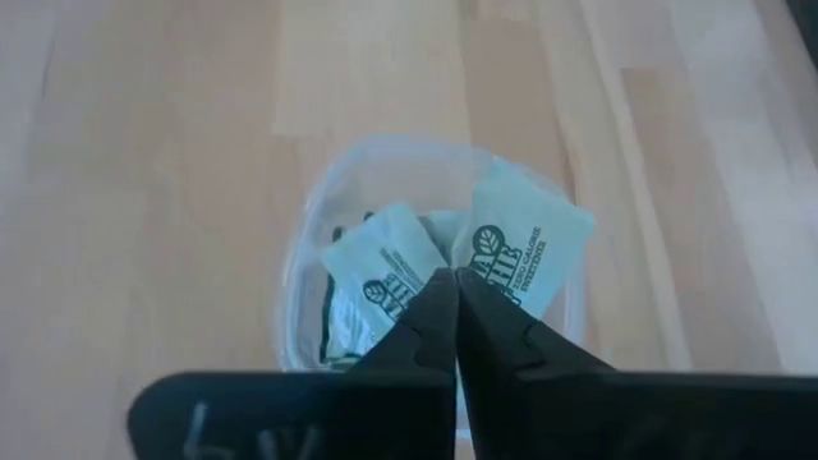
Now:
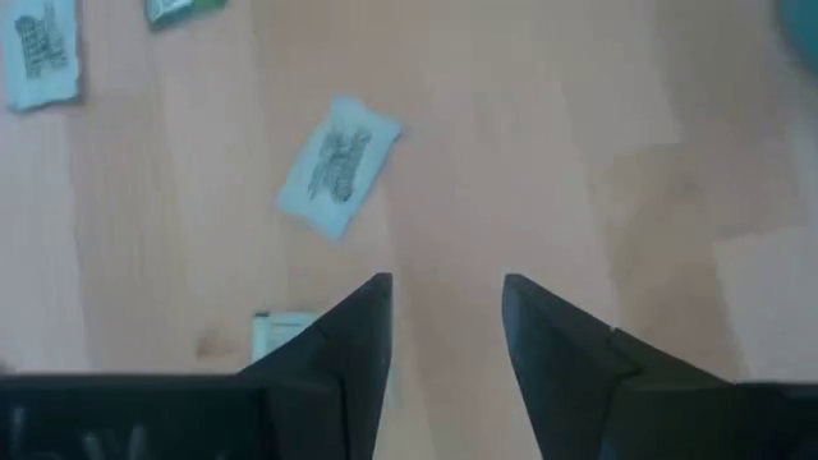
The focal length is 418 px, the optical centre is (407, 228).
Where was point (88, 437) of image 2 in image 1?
on the gripper
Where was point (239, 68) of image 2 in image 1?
out of view
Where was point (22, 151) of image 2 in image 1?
out of view
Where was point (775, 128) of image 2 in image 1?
out of view
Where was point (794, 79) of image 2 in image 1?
out of view
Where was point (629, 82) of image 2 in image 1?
out of view
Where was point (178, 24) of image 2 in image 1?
out of view
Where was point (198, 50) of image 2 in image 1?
out of view
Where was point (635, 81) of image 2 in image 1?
out of view
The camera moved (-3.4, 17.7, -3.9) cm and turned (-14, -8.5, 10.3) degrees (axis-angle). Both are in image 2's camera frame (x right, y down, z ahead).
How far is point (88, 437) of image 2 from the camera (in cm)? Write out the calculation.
Same point in image 1: it moves with the camera, so can't triangulate
Depth ≈ 3.5 cm
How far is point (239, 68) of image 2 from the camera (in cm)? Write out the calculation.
Same point in image 1: out of view, so can't triangulate
Depth ≈ 19.4 cm
